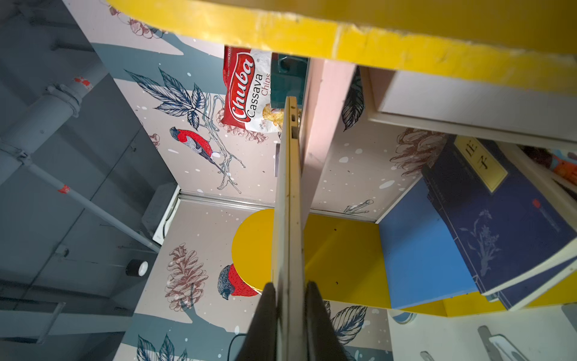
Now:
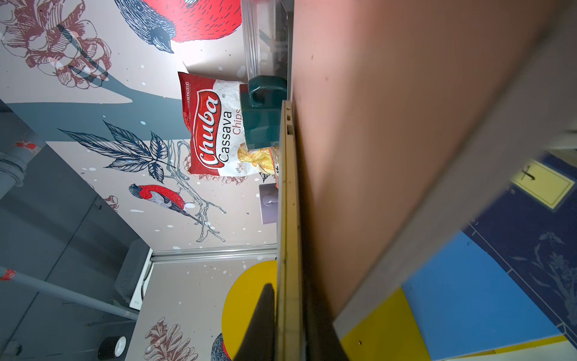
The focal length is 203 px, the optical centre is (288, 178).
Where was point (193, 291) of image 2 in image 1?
[209, 229]
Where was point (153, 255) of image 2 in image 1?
[180, 193]
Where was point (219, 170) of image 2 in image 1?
[246, 124]
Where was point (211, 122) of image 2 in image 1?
[245, 81]
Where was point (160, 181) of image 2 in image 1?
[195, 129]
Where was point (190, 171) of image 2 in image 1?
[222, 121]
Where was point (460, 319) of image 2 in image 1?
[418, 275]
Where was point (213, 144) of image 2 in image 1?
[244, 101]
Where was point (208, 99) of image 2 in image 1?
[245, 61]
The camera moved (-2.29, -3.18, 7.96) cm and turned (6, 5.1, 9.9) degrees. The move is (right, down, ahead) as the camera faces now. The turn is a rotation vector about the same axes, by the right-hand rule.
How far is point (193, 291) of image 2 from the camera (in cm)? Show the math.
Match in image 1: (209, 229)
Lens distortion: small, but non-square pixels can throw off triangulation
Depth by eye ≈ 78.0 cm
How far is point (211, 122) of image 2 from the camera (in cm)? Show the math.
Match in image 1: (245, 81)
Lens distortion: small, but non-square pixels can throw off triangulation
Depth by eye ≈ 35.8 cm
